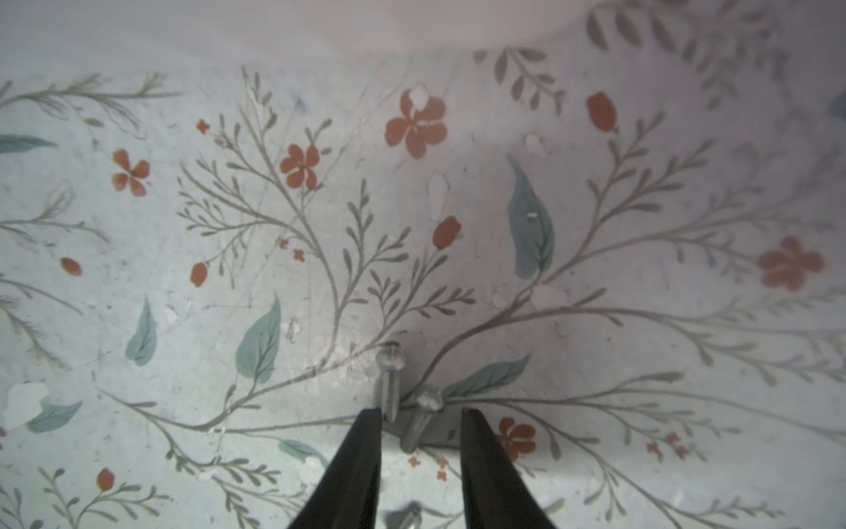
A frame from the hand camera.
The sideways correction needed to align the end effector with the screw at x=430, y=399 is 0.3 cm to the right.
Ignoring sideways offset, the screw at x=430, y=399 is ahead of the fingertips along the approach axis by 0.6 cm.
